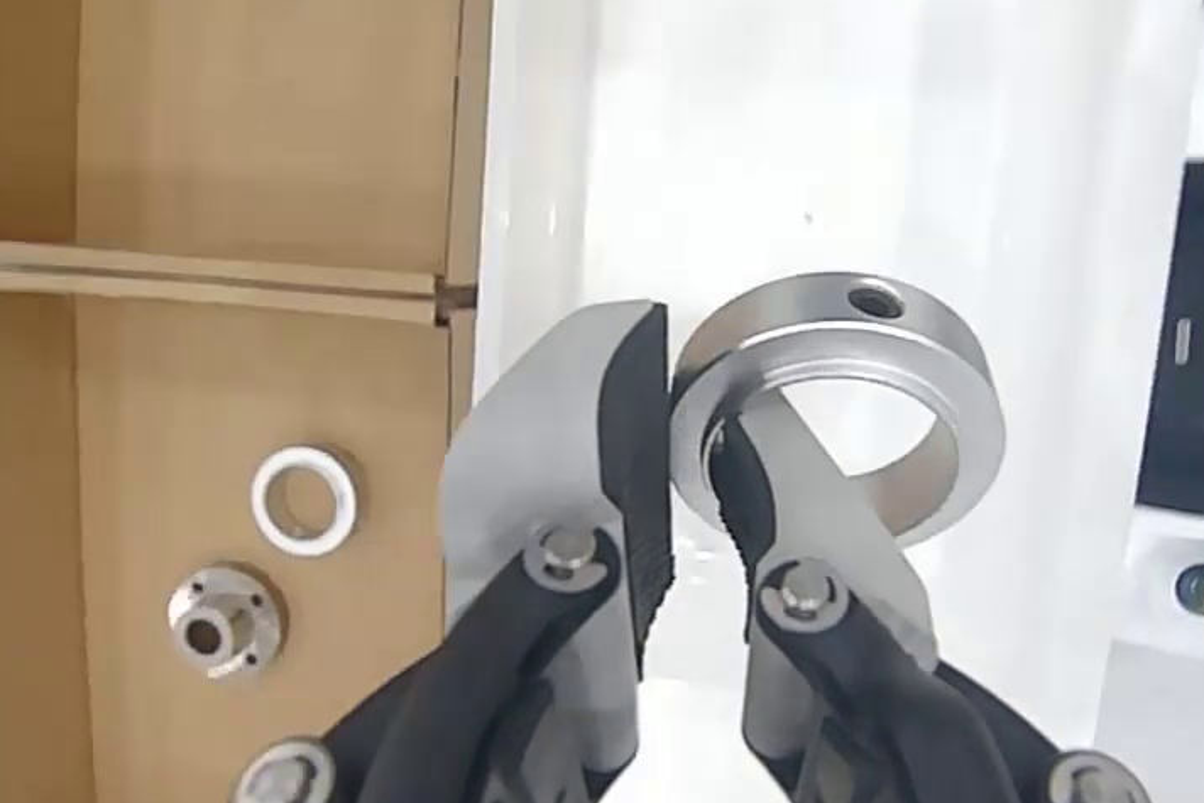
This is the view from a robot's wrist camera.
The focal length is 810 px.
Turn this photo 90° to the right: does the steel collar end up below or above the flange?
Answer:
below
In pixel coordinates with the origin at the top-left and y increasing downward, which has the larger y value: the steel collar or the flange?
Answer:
the flange
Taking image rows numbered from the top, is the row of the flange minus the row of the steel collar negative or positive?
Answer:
positive
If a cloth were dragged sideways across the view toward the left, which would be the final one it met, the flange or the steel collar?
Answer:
the flange
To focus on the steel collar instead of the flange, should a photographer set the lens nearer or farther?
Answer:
nearer
